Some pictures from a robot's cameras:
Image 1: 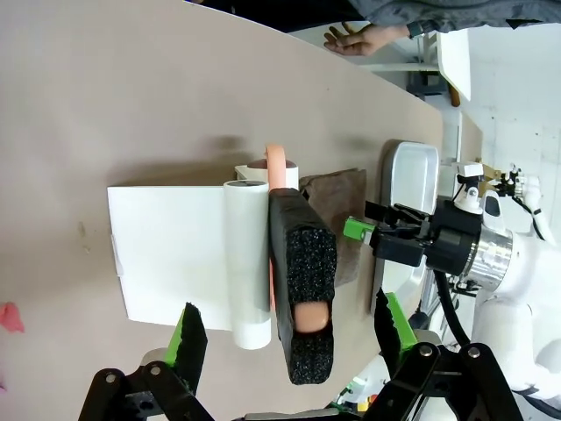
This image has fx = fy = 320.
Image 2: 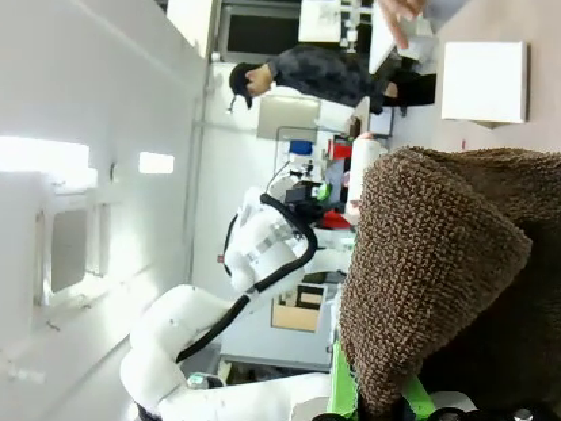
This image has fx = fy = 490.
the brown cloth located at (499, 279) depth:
0.102 meters.
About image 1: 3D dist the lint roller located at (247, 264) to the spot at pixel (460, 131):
1.824 meters.
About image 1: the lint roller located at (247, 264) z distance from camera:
0.180 meters.
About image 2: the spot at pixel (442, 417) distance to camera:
0.094 meters.
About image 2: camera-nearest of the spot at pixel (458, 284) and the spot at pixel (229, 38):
The spot at pixel (458, 284).
